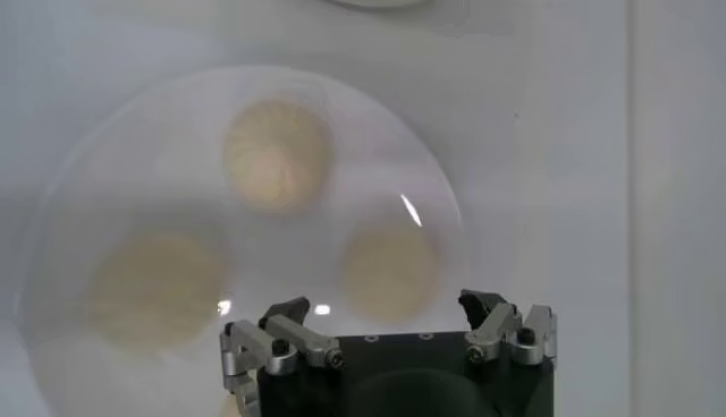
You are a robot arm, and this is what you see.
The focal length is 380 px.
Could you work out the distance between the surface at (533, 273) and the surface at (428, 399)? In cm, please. 28.5 centimetres.
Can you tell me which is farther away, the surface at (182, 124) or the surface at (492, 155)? The surface at (492, 155).
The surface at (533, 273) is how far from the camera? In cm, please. 36.9 centimetres.
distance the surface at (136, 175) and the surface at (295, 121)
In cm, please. 12.1 centimetres.
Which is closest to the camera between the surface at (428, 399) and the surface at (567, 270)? The surface at (428, 399).
